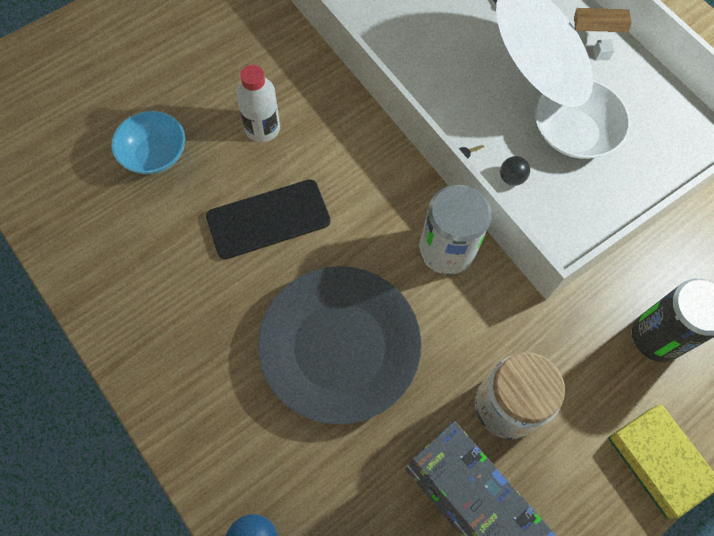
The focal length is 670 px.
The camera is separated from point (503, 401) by 69.3 cm.
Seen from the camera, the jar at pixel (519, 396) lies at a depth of 69.5 cm.
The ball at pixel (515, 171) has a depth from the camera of 88.0 cm.
